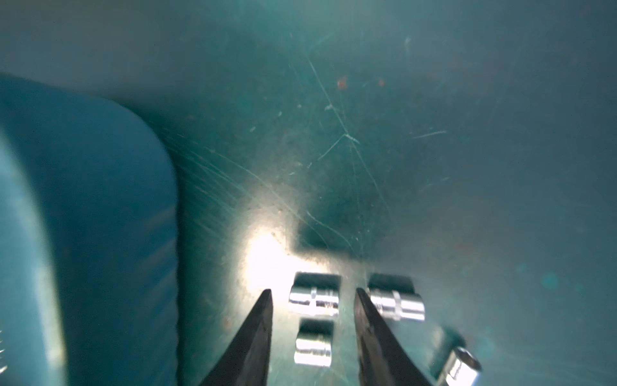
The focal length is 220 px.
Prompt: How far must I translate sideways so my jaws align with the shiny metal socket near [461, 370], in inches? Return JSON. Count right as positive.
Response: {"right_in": 3.1}

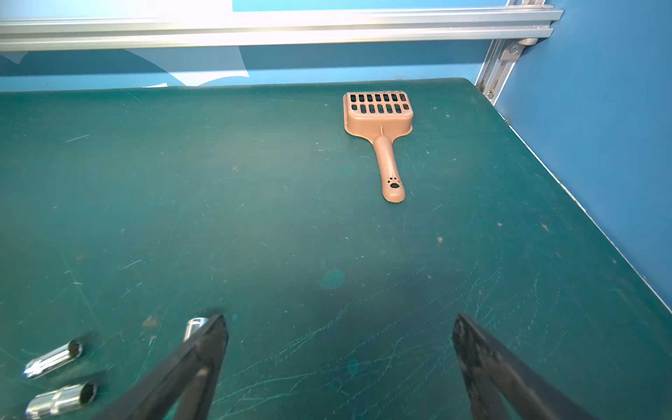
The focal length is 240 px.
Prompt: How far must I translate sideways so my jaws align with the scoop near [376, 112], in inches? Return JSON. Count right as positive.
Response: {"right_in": 2.0}

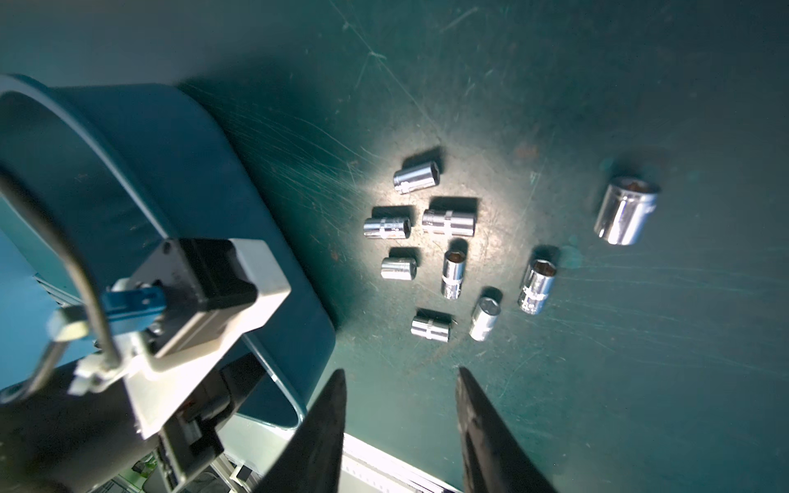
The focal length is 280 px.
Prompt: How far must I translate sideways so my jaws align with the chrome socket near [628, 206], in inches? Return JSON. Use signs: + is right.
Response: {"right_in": 3.4}

